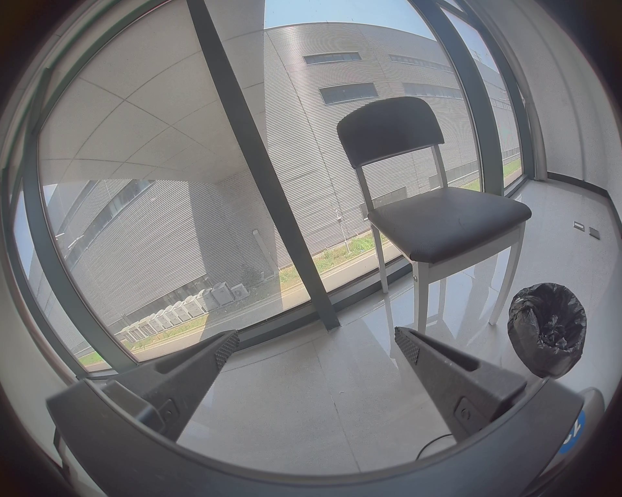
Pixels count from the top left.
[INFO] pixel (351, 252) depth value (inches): 32.0
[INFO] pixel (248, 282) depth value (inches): 28.9
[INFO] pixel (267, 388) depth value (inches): 20.7
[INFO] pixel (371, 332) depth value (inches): 24.1
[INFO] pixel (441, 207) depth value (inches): 14.6
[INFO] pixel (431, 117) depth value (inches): 17.3
